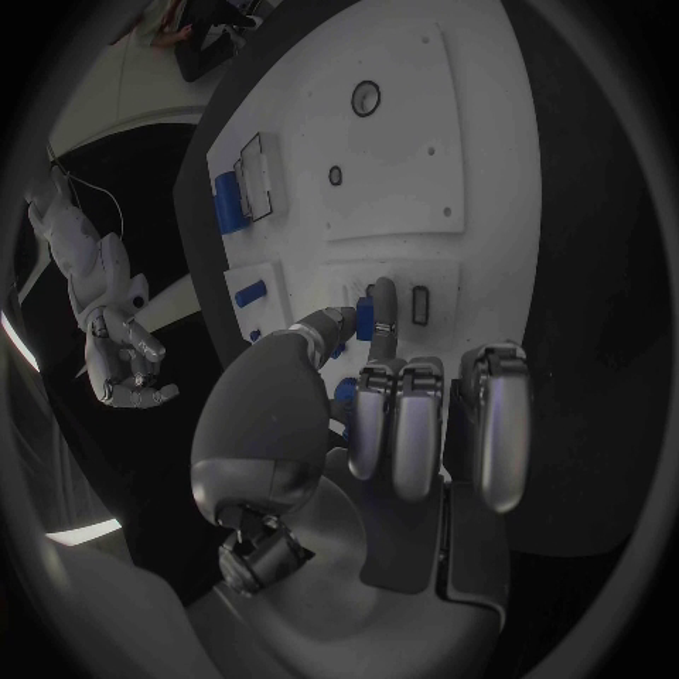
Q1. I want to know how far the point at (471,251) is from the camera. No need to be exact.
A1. approximately 4 in

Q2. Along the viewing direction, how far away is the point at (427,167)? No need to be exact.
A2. approximately 4 in

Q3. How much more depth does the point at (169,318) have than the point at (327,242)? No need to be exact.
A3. approximately 37 in

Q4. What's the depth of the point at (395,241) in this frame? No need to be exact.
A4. approximately 5 in

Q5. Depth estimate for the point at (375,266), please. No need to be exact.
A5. approximately 5 in

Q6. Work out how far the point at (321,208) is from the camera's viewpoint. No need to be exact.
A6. approximately 6 in

